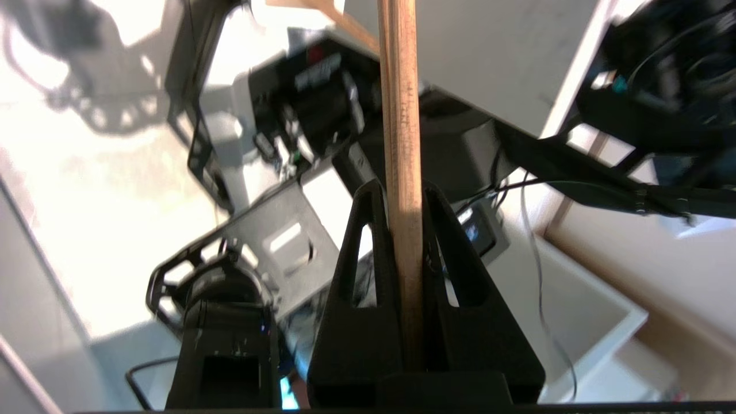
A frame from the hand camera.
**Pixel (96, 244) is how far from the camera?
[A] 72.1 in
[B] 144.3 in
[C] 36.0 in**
C

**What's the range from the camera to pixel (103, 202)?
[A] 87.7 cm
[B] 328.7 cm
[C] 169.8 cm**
A

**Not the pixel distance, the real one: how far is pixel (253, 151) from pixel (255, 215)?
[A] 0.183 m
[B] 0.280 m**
B

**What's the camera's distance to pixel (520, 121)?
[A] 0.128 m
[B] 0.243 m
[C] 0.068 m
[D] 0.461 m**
B

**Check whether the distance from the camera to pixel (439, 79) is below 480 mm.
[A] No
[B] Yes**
B

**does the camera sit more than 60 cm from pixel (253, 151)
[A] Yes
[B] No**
A

